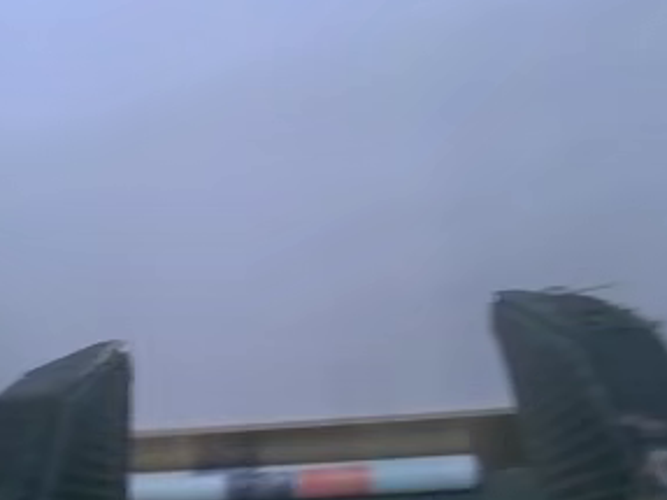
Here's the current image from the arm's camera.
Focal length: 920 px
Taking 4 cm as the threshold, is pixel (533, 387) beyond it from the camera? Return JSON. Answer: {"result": true}
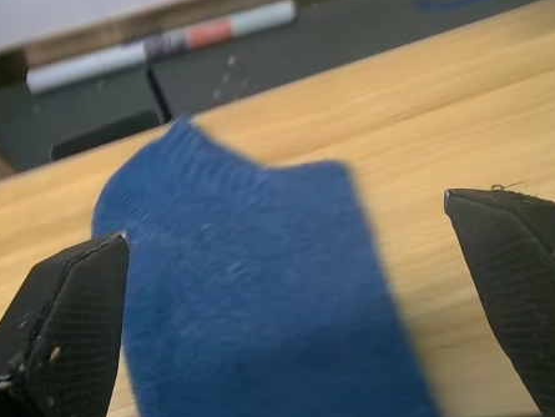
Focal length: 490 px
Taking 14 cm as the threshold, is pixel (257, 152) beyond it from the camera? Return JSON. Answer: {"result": true}
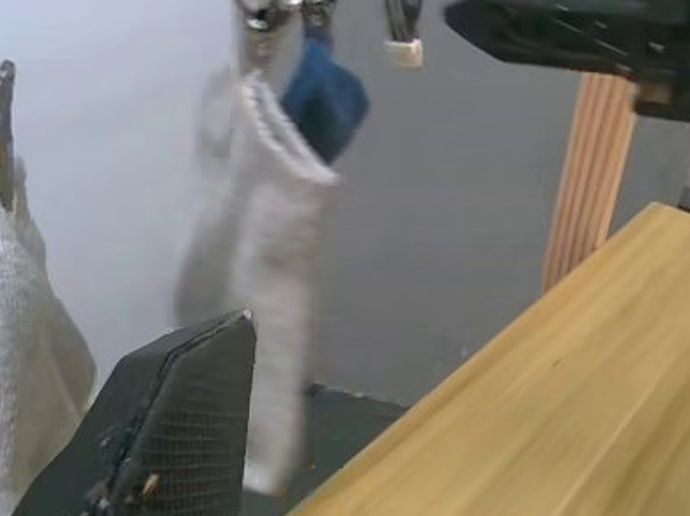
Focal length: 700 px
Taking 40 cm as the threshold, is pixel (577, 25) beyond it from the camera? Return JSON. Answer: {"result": false}
